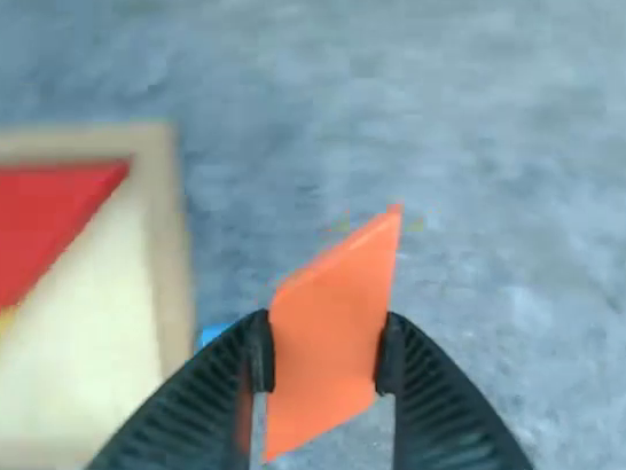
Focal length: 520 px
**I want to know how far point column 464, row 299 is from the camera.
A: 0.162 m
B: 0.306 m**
A

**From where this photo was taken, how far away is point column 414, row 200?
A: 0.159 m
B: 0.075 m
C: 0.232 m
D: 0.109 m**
A

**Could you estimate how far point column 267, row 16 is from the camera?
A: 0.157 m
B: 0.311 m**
A

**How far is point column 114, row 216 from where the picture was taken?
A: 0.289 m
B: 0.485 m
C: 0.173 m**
C

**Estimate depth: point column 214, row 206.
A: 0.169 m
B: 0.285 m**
A

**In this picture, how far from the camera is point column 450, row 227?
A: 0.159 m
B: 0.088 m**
A

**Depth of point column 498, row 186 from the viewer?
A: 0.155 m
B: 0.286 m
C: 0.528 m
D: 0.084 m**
A

